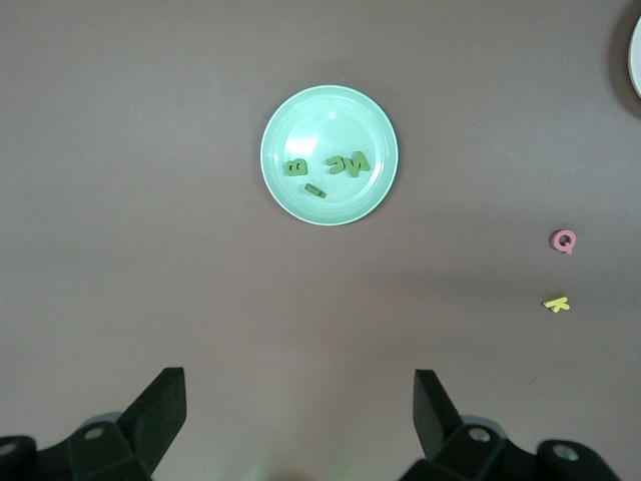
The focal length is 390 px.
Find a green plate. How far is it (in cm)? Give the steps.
Location: (326, 122)
Edge pixels: (329, 85), (329, 224)
Apparent span = 224 - 85 = 139 px
Actual span ≈ 19.9 cm
Distance from the camera = focal length · actual span / apparent span = 390 · 19.9 / 139 = 55.8 cm
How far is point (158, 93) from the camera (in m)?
0.581
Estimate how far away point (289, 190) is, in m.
0.592
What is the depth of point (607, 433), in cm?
64.8
